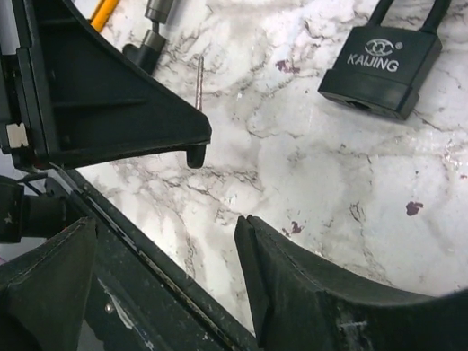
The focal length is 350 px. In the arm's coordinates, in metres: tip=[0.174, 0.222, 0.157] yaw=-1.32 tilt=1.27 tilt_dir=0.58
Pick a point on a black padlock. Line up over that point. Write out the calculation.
Black padlock: at (381, 68)
Where the gripper would land: (329, 241)
Offset right in the picture ~ 0.058 m
Offset up in the picture ~ 0.097 m
Picture right, in the arm's axes = (cos(yaw), sin(yaw)) = (cos(-1.32), sin(-1.32)) = (0.248, -0.969)
Picture up, in the arm's axes = (-sin(yaw), cos(yaw)) = (0.969, 0.248)
Move = offset right * picture right + offset up * picture up = 0.058 * (0.248, -0.969) + 0.097 * (0.969, 0.248) = (0.108, -0.032) m
New position = tip + move = (0.174, 0.222) + (0.108, -0.032) = (0.282, 0.190) m
Distance to move = sqrt(0.108**2 + (-0.032)**2) = 0.113 m
Lined up before moving (within 0.02 m)? 0.113 >= 0.02, so no
